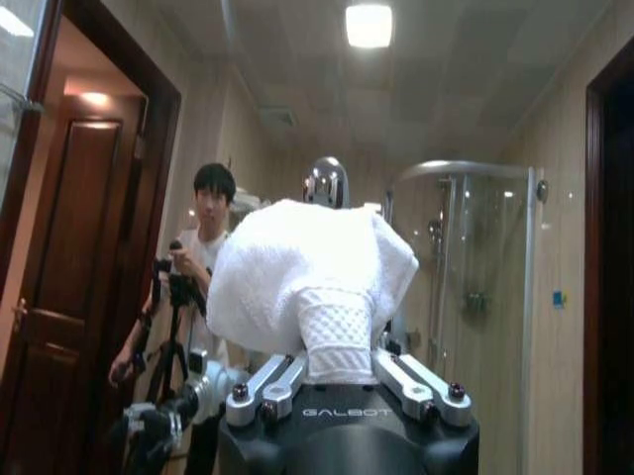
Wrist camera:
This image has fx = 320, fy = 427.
Input: Point 160,420 or point 101,203: which one is farther away from the camera?
[A] point 101,203 [B] point 160,420
Output: A
Input: Which object lies further away from the lens, point 11,156 or point 444,157?
[A] point 11,156 [B] point 444,157
Output: B
Input: Quick one: depth of point 534,346?
[A] 5.5 feet [B] 12.8 feet [C] 8.4 feet [D] 3.6 feet
Output: A
Input: What depth does the camera see point 287,115 at?
[A] 28.7 feet [B] 15.2 feet [C] 8.0 feet
Output: C
